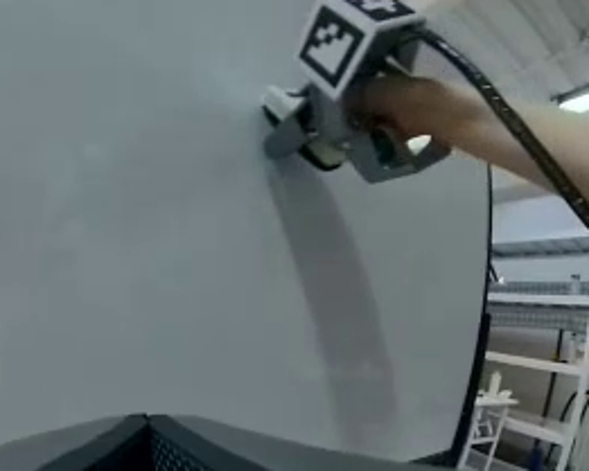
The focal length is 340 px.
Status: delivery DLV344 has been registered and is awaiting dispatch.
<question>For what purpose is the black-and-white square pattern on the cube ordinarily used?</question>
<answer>Visual position tracking</answer>
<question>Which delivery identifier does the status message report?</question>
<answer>The status message reports the delivery identifier DLV344.</answer>
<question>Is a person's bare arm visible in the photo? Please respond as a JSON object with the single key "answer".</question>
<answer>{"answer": "yes"}</answer>
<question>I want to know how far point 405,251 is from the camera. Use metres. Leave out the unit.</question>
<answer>0.571</answer>
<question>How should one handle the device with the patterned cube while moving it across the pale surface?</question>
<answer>Hold it firmly by its grip and keep the attached cable from snagging.</answer>
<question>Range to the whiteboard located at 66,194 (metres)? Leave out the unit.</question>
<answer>0.254</answer>
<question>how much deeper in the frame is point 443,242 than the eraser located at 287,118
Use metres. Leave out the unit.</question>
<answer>0.305</answer>
